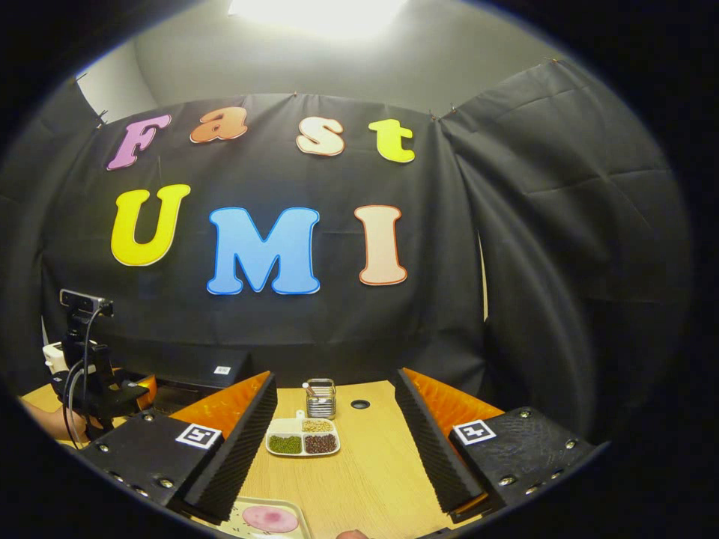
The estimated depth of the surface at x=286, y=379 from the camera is 63 centimeters.
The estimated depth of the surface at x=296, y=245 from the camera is 67 centimeters.
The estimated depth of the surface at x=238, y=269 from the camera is 62 centimeters.
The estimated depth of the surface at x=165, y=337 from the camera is 53 centimeters.
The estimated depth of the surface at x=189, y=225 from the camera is 58 centimeters.
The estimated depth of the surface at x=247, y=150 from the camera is 65 centimeters.
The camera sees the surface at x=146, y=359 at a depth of 33 centimeters.
